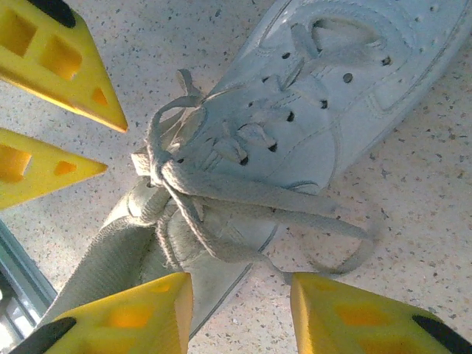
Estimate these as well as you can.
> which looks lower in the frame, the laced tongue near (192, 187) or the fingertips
The fingertips.
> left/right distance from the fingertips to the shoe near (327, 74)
Right by 1.3 inches.
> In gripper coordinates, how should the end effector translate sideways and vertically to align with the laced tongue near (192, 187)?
Left by 0.6 inches, up by 1.1 inches.
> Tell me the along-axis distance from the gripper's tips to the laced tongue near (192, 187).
Approx. 0.5 inches.
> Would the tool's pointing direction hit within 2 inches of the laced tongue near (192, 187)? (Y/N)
Y.
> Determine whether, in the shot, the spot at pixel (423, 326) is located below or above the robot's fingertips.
Below.
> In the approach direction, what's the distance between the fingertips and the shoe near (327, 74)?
Approx. 1.9 inches.
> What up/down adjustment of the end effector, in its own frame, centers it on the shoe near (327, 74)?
Up by 2.4 inches.
